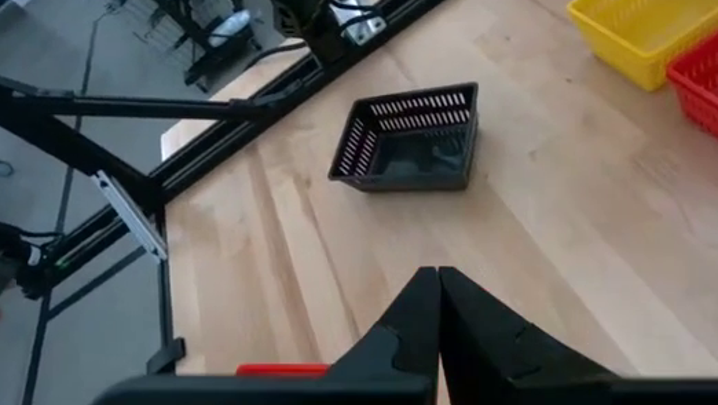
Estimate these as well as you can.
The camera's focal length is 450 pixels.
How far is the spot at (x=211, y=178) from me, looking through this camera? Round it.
27 inches.
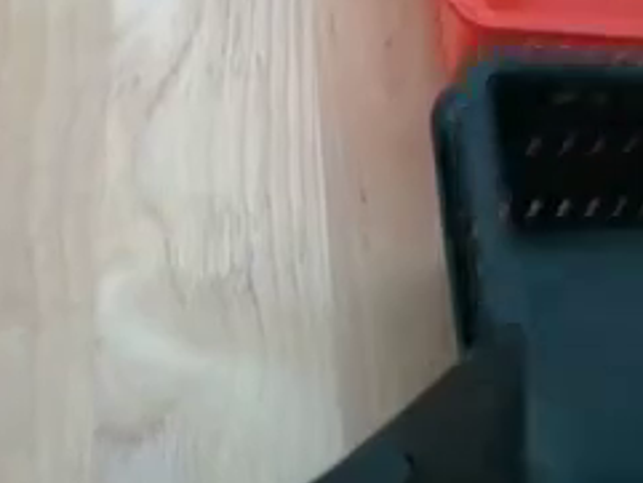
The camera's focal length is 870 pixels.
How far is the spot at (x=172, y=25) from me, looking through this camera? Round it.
8 inches.
